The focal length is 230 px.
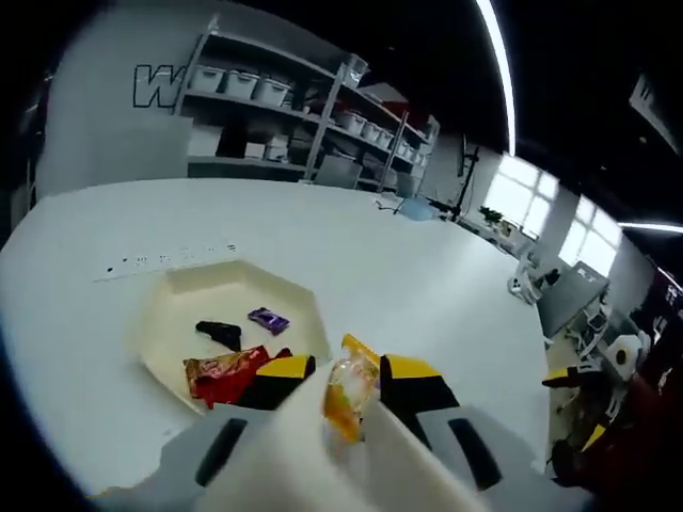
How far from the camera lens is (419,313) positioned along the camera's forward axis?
362 mm

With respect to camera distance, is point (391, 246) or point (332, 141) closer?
point (391, 246)

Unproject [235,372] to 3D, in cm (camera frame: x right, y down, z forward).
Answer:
(-9.0, 9.4, 14.9)

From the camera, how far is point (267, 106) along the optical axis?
1560 mm

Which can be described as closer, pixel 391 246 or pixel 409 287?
pixel 409 287

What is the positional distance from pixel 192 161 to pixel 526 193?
5860 mm

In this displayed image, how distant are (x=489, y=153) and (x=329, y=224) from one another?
17.871ft

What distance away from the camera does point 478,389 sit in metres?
0.225

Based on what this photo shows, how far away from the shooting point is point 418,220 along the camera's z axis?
3.693ft

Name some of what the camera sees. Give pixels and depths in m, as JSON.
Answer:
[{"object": "cream hexagonal container", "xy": [176, 309], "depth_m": 0.197}, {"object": "orange-yellow snack packet", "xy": [347, 389], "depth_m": 0.105}, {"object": "red packet", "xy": [219, 371], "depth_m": 0.146}]

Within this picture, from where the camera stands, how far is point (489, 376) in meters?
0.251

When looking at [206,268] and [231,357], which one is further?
[206,268]

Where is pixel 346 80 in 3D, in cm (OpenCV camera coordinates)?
(0.1, -198.9, 197.2)

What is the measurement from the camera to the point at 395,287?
0.417m

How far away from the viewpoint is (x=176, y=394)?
103mm

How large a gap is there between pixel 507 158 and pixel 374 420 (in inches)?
229.62

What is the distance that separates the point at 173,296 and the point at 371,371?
23.9cm

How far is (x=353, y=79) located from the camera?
2.021 m
